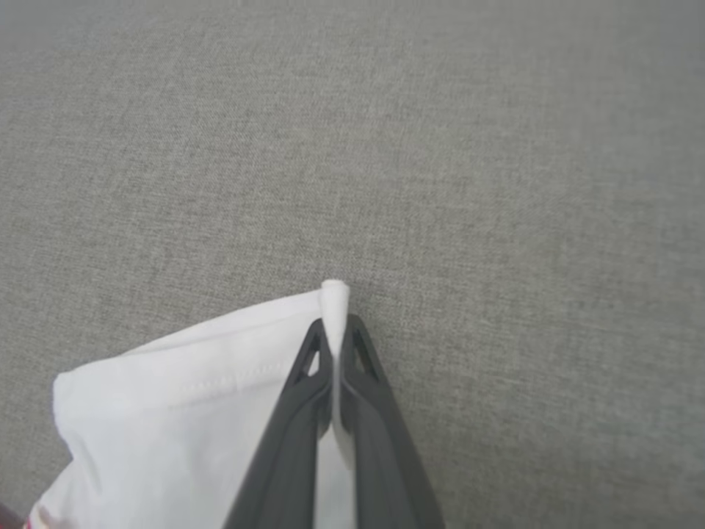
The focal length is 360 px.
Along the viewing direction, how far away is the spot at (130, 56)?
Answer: 16.1 cm
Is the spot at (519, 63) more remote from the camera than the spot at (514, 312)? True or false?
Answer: true
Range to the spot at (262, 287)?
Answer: 11.0 cm
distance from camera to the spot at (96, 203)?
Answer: 13.5 cm
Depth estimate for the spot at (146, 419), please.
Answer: 10.3 cm
